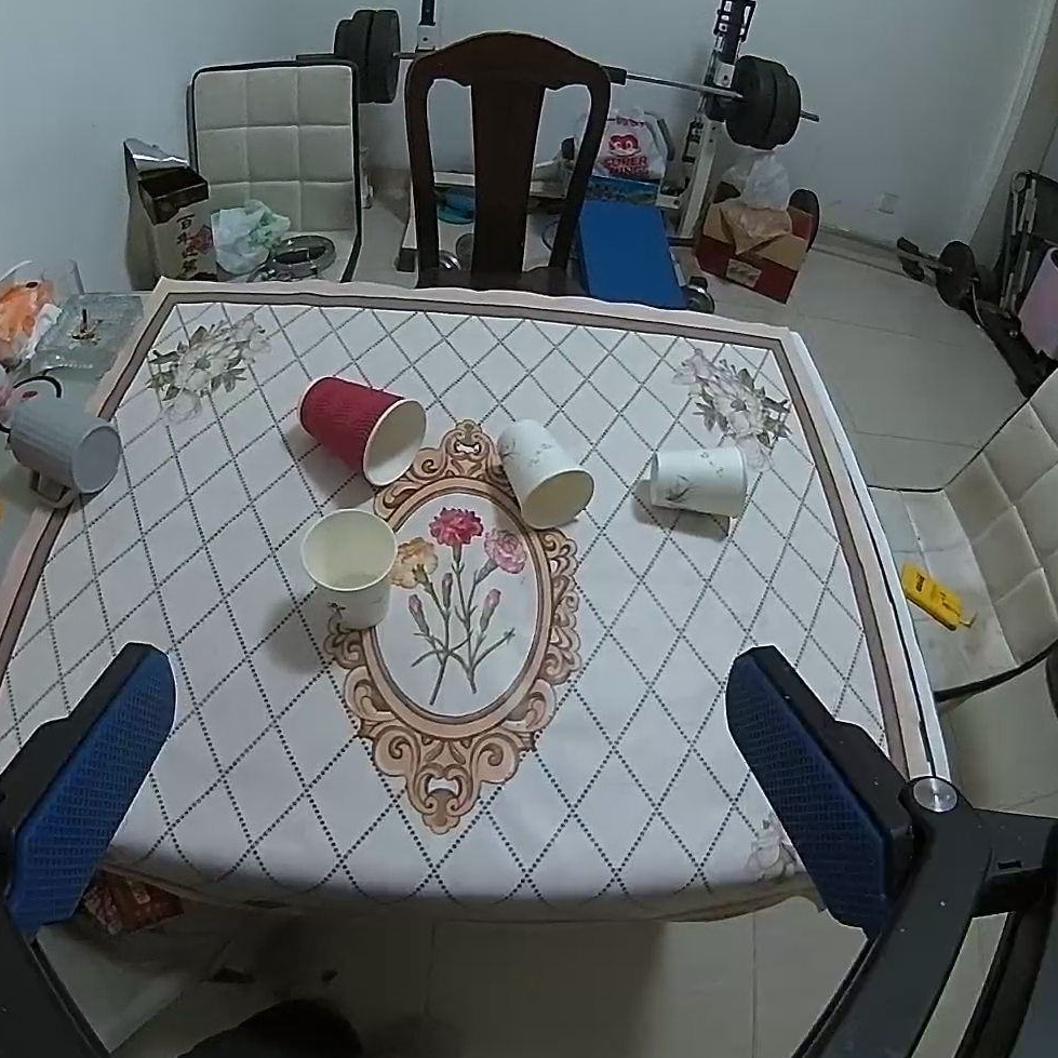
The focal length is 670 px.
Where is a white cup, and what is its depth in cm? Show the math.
Location: (544, 472)
Edge pixels: (498, 438), (576, 516)
Apparent size = sqrt((576 - 498)**2 + (516 - 438)**2) = 110 px
Real size ~ 10.7 cm
Depth = focal length * real size / apparent size = 670 * 10.7 / 110 = 65.2 cm
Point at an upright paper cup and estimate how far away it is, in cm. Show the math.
Location: (352, 566)
Edge pixels: (347, 509), (347, 628)
Apparent size = 628 - 509 = 119 px
Real size ~ 10.1 cm
Depth = focal length * real size / apparent size = 670 * 10.1 / 119 = 56.9 cm
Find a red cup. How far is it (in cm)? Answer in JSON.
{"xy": [360, 426], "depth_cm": 61.5}
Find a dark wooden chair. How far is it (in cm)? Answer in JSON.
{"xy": [506, 159], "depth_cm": 132.4}
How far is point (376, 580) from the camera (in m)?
0.496
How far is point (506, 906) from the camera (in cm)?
42.0
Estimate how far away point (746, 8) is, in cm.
165.5
